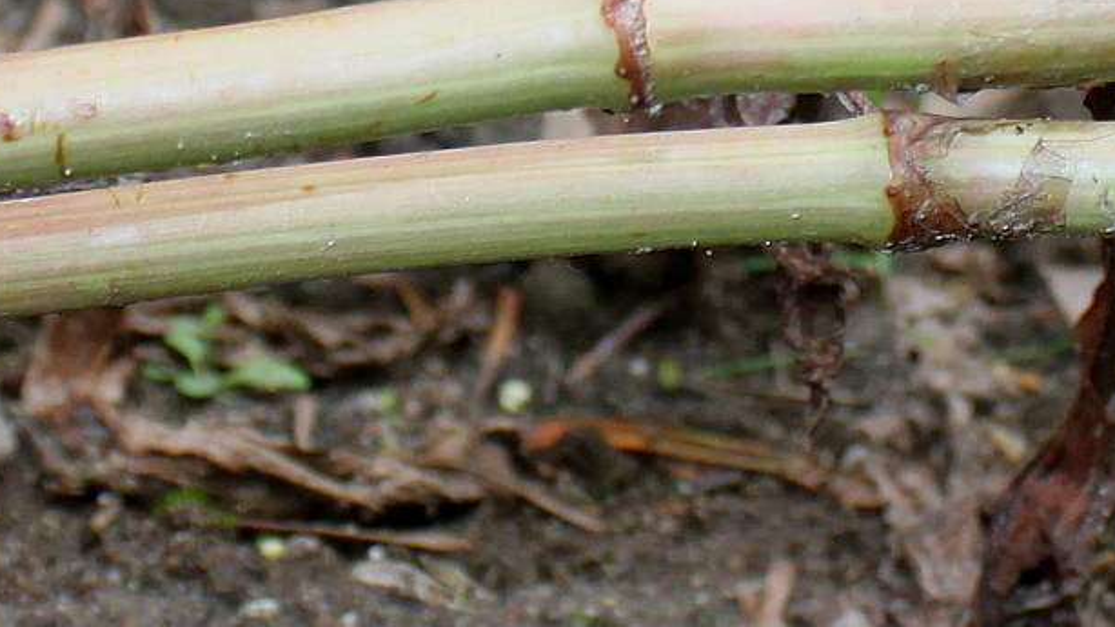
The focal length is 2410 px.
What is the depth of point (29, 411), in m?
0.306
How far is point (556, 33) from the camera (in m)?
0.244
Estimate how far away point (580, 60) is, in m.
0.243
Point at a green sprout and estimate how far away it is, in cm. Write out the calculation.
Location: (211, 373)
Edge pixels: (166, 348), (311, 386)
Apparent size = √((311 − 166)² + (386 − 348)²) = 150 px
Real size ≈ 2.0 cm
Distance = focal length × real size / apparent size = 2410 × 2.0 / 150 = 32.1 cm
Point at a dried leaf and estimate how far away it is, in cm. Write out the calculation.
Location: (293, 467)
Edge pixels: (111, 424), (482, 497)
Apparent size = √((482 − 111)² + (497 − 424)²) = 378 px
Real size ≈ 4.7 cm
Distance = focal length × real size / apparent size = 2410 × 4.7 / 378 = 30.0 cm
